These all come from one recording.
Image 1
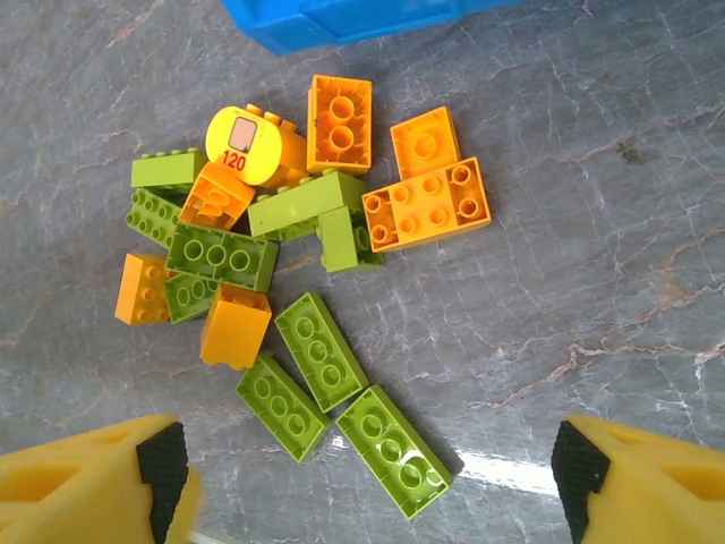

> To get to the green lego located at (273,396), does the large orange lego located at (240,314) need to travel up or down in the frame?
down
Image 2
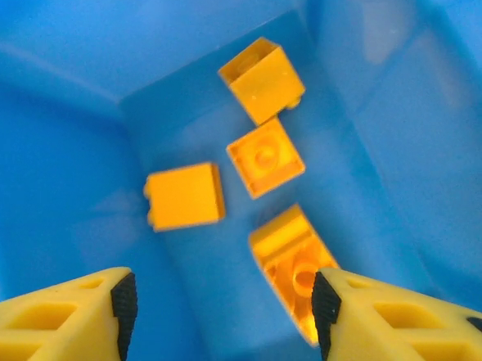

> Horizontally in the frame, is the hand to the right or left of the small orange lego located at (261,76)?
left
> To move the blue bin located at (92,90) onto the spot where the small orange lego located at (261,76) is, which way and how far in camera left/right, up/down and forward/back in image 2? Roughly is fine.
96 mm right / 2 mm up / 22 mm back
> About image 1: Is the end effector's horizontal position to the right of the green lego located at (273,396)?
yes
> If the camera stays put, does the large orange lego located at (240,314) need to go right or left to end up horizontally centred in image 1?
right
